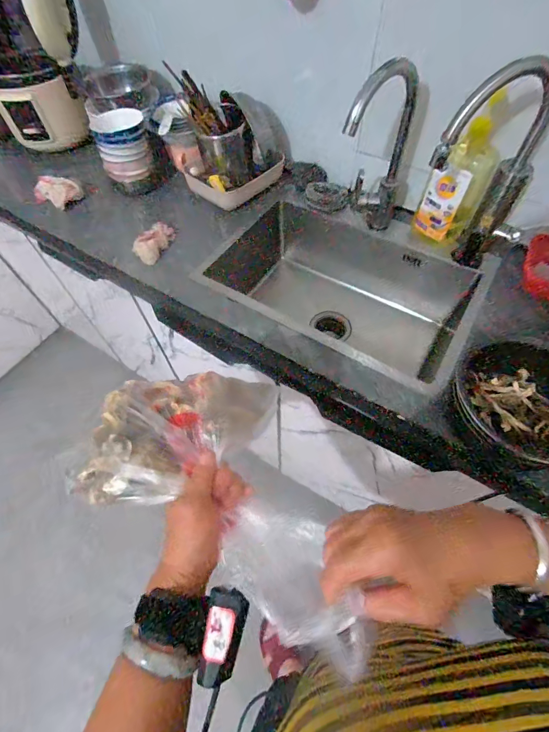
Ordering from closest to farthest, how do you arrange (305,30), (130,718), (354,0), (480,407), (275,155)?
1. (130,718)
2. (480,407)
3. (354,0)
4. (305,30)
5. (275,155)

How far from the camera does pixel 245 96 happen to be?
786 mm

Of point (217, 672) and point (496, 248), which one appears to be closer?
point (217, 672)

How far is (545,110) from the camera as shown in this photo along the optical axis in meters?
0.52

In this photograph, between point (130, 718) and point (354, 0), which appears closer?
point (130, 718)

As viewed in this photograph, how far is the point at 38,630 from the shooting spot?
1.38 meters

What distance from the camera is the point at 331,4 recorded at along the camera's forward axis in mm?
655

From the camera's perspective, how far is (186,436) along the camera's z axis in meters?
0.36

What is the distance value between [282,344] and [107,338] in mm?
901

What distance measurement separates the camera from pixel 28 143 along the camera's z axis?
99.7cm

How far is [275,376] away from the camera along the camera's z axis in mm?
677

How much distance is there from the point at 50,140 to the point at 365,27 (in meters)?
0.88

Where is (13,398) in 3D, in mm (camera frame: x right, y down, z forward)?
(-1165, 143, 1539)

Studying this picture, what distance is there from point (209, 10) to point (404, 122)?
0.51 meters

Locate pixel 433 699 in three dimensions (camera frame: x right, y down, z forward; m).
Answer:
(0.107, 0.223, 0.231)

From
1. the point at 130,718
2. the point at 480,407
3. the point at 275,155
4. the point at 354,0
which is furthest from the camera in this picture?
the point at 275,155

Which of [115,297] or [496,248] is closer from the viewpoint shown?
[496,248]

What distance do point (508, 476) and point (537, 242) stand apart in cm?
50.5

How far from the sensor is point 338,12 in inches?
25.97

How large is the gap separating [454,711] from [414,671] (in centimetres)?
2.8

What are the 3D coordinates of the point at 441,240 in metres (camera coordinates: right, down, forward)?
(0.374, -0.280, 0.772)

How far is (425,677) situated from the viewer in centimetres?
23.9

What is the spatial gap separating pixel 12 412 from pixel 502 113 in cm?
193.5
